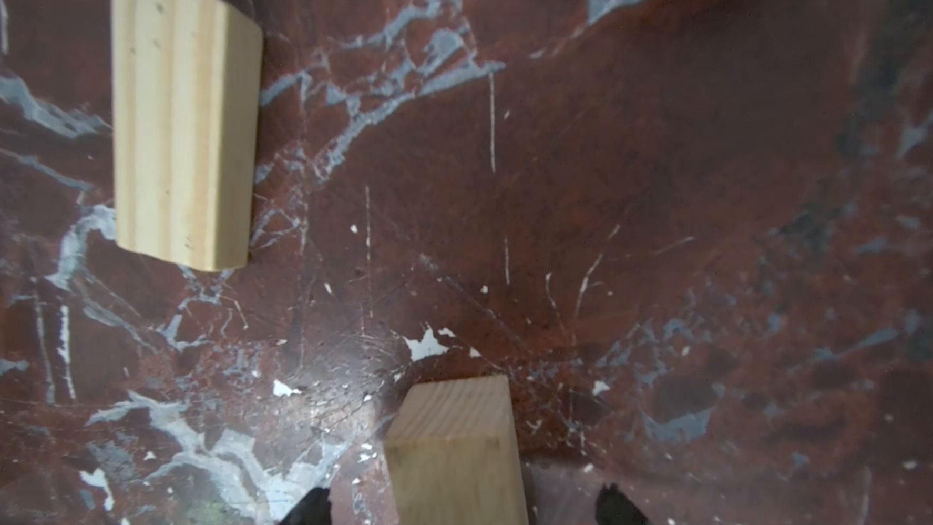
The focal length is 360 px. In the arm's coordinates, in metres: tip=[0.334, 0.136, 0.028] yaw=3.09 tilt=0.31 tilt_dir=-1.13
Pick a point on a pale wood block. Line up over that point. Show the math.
Pale wood block: pixel (449, 440)
Where the gripper would land: (455, 504)
Offset right in the picture ≈ 0.001 m
Offset up in the picture ≈ 0.024 m
Picture right, in the arm's axes = (cos(yaw), sin(yaw)) = (cos(3.09), sin(3.09)) = (-0.999, 0.052)
Picture up, in the arm's axes = (-sin(yaw), cos(yaw)) = (-0.052, -0.999)
Move = offset right × picture right + offset up × picture up = 0.001 × (-0.999, 0.052) + 0.024 × (-0.052, -0.999) = (-0.002, -0.024) m
Target = tip + move = (0.334, 0.136) + (-0.002, -0.024) = (0.332, 0.112) m
Distance to move = √((-0.002)² + (-0.024)²) = 0.024 m
Lined up to begin with (within 0.02 m)? 0.024 ≥ 0.02, so no
